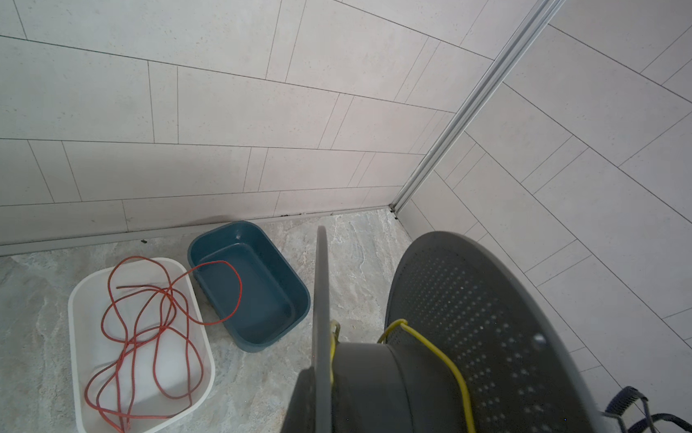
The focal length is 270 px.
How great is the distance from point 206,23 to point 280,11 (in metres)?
0.109

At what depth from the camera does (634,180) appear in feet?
1.927

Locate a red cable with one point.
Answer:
(135, 341)

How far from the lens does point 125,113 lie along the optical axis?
392 millimetres

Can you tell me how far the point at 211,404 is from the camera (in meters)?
0.408

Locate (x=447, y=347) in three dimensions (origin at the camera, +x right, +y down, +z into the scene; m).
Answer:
(0.049, 0.060, 0.140)

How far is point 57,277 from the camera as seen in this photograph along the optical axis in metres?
0.416

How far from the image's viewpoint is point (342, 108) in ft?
1.958

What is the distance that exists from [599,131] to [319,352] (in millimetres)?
764

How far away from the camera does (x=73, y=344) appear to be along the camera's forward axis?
0.329 meters

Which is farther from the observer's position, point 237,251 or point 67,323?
point 237,251

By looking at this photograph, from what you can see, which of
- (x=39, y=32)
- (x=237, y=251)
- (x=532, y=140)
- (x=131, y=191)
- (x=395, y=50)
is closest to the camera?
(x=39, y=32)

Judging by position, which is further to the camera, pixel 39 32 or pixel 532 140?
pixel 532 140

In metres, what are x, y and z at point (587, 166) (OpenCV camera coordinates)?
(0.495, -0.095, 0.633)

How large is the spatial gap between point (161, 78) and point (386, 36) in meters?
0.391

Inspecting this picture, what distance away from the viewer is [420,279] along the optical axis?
169 mm

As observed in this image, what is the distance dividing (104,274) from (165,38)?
1.139 feet

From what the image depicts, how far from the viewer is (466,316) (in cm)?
12.6
